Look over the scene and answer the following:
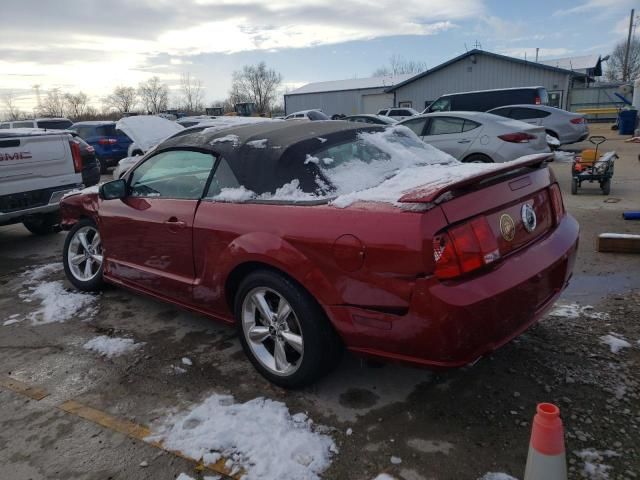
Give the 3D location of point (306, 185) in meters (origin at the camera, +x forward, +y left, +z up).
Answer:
(2.92, 0.08, 0.32)

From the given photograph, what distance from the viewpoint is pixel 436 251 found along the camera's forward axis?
2264mm

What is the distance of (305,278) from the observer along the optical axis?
265 cm

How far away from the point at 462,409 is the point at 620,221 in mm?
5142

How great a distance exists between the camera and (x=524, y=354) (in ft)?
10.4

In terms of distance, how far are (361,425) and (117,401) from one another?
147 cm

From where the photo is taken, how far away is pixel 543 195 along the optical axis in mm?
2969

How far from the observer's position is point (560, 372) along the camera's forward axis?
2.95 m

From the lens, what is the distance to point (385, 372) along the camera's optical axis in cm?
313

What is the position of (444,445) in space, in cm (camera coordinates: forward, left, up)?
(243, -60, -100)

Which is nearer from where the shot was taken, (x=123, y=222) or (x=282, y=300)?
(x=282, y=300)

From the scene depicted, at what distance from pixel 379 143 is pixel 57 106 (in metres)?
82.9

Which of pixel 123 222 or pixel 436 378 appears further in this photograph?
pixel 123 222

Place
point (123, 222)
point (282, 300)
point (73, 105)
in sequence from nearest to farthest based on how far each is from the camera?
point (282, 300), point (123, 222), point (73, 105)

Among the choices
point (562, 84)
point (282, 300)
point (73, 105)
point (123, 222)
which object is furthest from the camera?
point (73, 105)

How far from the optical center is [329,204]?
2646mm

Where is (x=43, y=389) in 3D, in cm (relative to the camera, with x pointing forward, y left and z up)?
(319, 176, -95)

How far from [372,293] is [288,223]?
0.64m

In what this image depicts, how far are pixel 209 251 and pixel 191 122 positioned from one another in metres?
14.8

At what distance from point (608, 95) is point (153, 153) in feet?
124

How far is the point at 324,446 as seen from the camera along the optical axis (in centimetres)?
246

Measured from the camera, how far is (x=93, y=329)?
4.05 m

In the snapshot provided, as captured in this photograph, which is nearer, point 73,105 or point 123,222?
point 123,222
